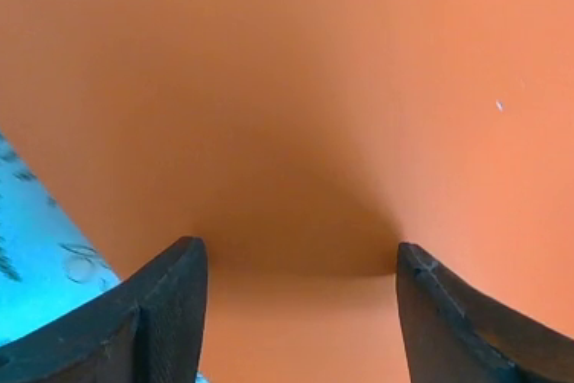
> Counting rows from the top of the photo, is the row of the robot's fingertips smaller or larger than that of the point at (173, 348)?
smaller
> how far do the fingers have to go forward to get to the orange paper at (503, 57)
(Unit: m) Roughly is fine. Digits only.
0.04
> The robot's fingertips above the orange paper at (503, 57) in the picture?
no
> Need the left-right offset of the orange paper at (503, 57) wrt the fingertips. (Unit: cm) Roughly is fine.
right 5
